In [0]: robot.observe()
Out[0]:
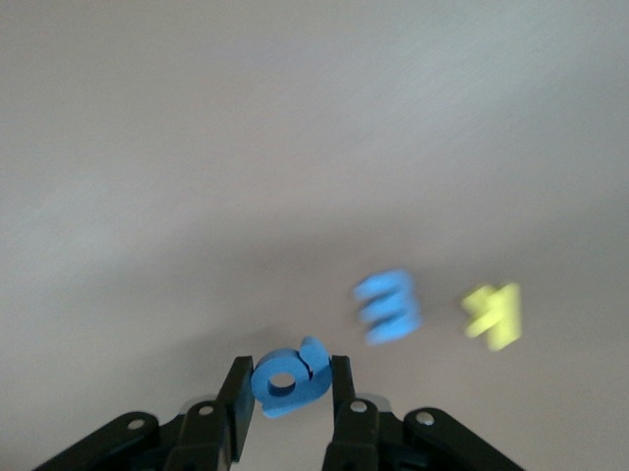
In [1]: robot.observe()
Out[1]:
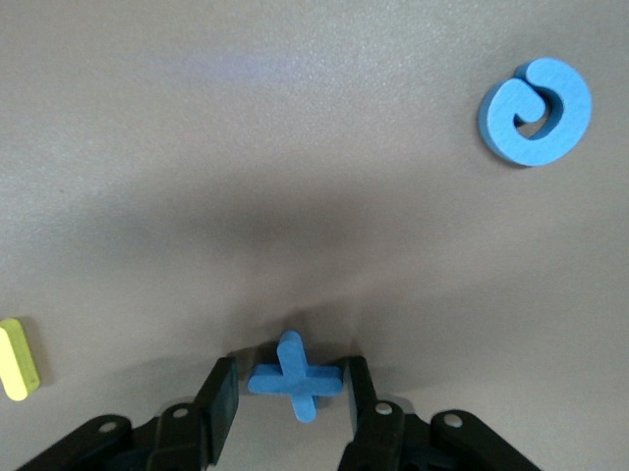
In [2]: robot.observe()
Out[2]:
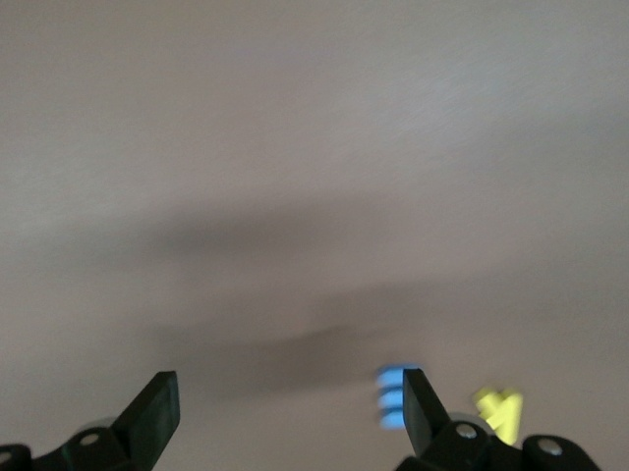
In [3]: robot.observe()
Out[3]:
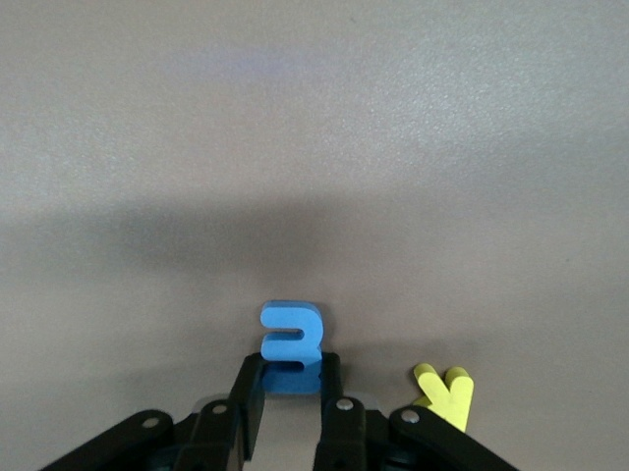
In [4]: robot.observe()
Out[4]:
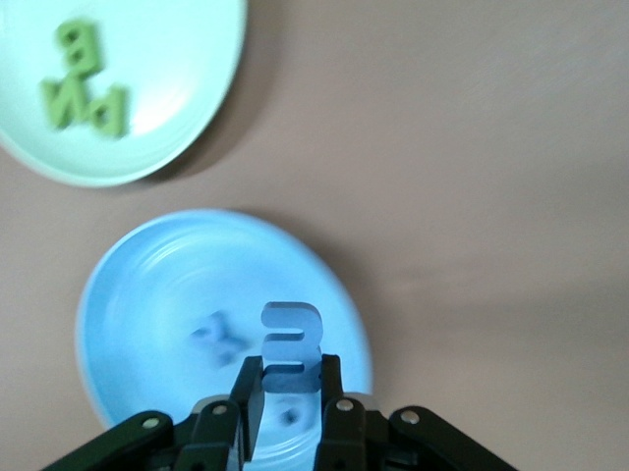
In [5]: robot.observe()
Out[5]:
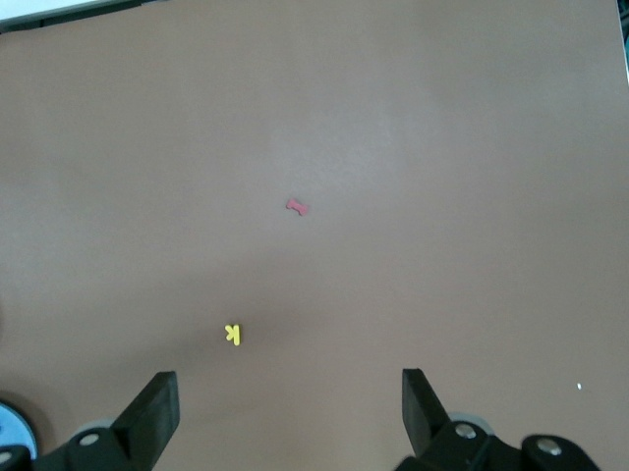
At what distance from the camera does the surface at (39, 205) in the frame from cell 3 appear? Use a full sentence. Seen from the camera, the surface at (39, 205) in the frame from cell 3 lies at a depth of 152 millimetres.
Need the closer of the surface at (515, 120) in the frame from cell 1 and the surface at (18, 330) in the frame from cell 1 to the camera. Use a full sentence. For the surface at (515, 120) in the frame from cell 1 versus the surface at (18, 330) in the frame from cell 1, closer to the camera is the surface at (515, 120) in the frame from cell 1.
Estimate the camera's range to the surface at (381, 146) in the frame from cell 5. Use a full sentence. The distance between the lens and the surface at (381, 146) in the frame from cell 5 is 625 millimetres.
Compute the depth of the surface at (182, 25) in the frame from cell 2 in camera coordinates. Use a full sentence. In camera coordinates, the surface at (182, 25) in the frame from cell 2 has a depth of 199 millimetres.
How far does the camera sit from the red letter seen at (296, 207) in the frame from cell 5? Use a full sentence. The red letter seen at (296, 207) in the frame from cell 5 is at a depth of 625 millimetres.
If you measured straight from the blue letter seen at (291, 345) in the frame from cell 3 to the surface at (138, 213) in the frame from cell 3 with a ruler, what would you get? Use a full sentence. Going straight from the blue letter seen at (291, 345) in the frame from cell 3 to the surface at (138, 213) in the frame from cell 3 covers 80 millimetres.
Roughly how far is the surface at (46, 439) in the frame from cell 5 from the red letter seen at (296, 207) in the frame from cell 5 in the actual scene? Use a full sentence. The distance from the surface at (46, 439) in the frame from cell 5 to the red letter seen at (296, 207) in the frame from cell 5 is 564 millimetres.
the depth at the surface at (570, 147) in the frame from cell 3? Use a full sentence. From the lens, the surface at (570, 147) in the frame from cell 3 is about 141 millimetres away.
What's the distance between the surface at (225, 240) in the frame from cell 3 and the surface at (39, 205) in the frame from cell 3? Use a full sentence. The surface at (39, 205) in the frame from cell 3 lies at a distance from the surface at (225, 240) in the frame from cell 3 of about 77 millimetres.
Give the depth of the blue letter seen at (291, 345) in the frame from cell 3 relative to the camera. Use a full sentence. The distance from the camera to the blue letter seen at (291, 345) in the frame from cell 3 comes out to 146 millimetres.
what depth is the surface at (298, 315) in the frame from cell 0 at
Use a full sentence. Measured from the camera, the surface at (298, 315) in the frame from cell 0 is 225 millimetres away.
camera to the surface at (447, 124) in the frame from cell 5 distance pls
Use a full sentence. The z-distance from the camera to the surface at (447, 124) in the frame from cell 5 is 630 millimetres.
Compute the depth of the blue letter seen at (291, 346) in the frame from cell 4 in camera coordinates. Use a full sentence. Seen from the camera, the blue letter seen at (291, 346) in the frame from cell 4 lies at a depth of 142 millimetres.
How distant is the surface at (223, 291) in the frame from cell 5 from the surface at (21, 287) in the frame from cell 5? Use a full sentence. Taking depth into account, the surface at (21, 287) in the frame from cell 5 and the surface at (223, 291) in the frame from cell 5 are 321 millimetres apart.
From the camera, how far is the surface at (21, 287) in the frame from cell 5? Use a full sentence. The distance between the lens and the surface at (21, 287) in the frame from cell 5 is 604 millimetres.
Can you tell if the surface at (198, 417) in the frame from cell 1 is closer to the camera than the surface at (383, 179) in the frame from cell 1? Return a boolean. true
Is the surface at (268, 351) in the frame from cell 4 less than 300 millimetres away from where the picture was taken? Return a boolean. true
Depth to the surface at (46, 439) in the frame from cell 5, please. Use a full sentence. The estimated depth of the surface at (46, 439) in the frame from cell 5 from the camera is 624 millimetres.
